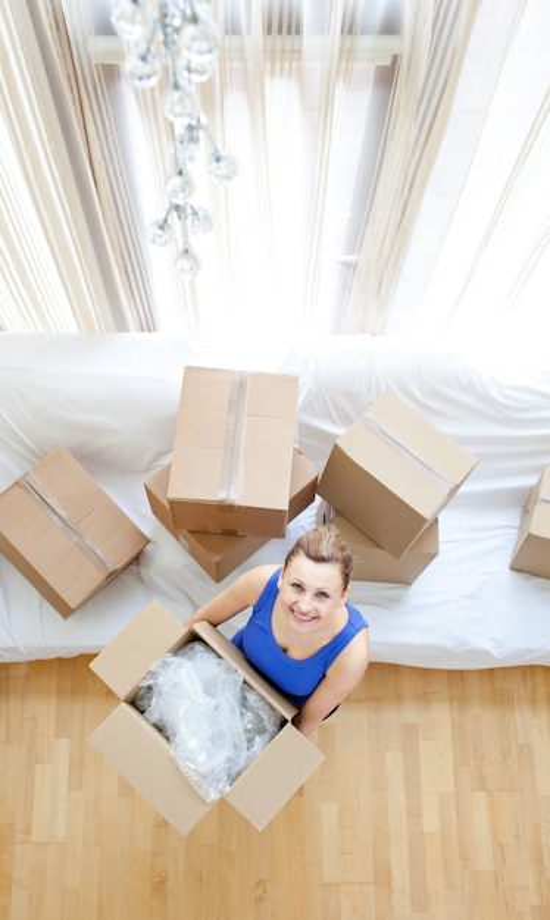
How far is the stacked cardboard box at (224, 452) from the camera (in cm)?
164.8
